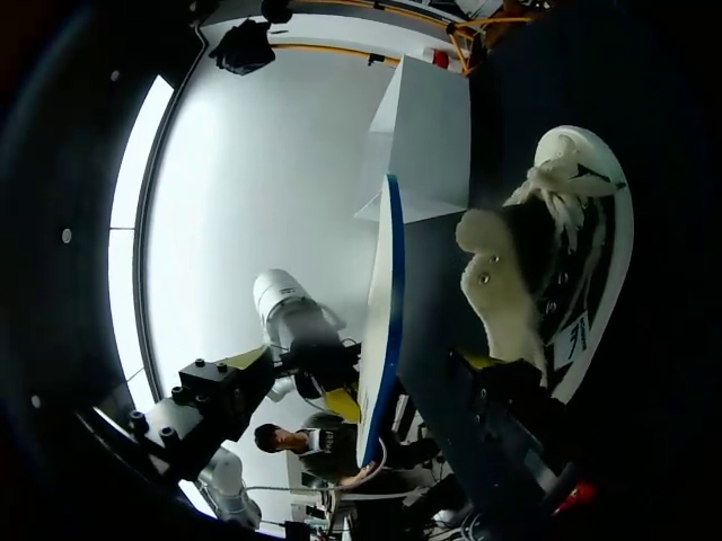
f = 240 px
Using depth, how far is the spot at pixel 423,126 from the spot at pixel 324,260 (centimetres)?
130.2 cm
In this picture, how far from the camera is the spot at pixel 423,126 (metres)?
0.323 m
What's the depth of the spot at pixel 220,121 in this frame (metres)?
1.308 m
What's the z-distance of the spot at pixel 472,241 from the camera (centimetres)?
14.3 cm
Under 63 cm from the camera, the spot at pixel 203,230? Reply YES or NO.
NO
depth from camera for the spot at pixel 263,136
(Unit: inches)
54.1 in
